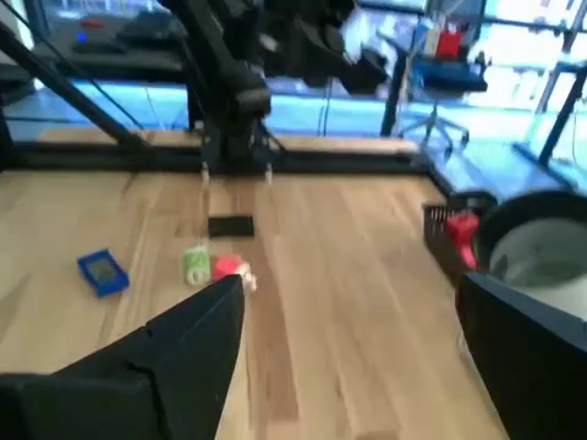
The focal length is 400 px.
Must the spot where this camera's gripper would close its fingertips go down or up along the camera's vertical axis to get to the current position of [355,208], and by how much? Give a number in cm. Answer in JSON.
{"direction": "up", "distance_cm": 3.7}

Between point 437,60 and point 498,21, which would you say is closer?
point 437,60

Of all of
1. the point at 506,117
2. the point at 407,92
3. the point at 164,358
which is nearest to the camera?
the point at 164,358

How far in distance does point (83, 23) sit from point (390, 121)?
2.039m

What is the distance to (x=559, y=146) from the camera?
3.262 metres

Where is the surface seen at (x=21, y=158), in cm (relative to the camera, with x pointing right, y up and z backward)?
(-41.9, 9.5, -63.6)

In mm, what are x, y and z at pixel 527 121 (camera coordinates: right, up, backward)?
(2287, 962, -3695)

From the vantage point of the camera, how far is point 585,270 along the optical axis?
345mm

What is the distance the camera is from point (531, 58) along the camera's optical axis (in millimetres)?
2521

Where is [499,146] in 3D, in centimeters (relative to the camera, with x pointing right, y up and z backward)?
(176.6, 63.4, -326.5)

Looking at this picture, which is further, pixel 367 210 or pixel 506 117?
pixel 506 117

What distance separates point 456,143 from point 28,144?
10.397 feet

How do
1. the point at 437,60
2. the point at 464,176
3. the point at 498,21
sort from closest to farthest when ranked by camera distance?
the point at 437,60 → the point at 464,176 → the point at 498,21

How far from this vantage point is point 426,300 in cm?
47.7

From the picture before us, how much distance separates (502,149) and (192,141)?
3.158m

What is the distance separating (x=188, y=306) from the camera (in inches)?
3.33

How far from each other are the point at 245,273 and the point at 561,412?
406 millimetres

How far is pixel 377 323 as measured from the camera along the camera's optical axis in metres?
0.439

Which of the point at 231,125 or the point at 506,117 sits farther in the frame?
the point at 506,117

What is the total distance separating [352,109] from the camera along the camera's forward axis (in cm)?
357.0

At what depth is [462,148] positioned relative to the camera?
10.300ft

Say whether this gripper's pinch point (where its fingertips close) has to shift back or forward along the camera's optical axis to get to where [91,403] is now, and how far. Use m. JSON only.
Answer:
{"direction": "back", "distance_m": 0.062}

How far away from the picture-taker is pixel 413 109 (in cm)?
345.5

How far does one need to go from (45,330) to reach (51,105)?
3030mm

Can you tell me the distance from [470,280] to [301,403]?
299mm

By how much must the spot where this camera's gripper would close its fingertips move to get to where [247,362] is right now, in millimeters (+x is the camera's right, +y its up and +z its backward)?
(-62, -119, -278)

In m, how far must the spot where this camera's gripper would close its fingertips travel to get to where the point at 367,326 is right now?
0.346
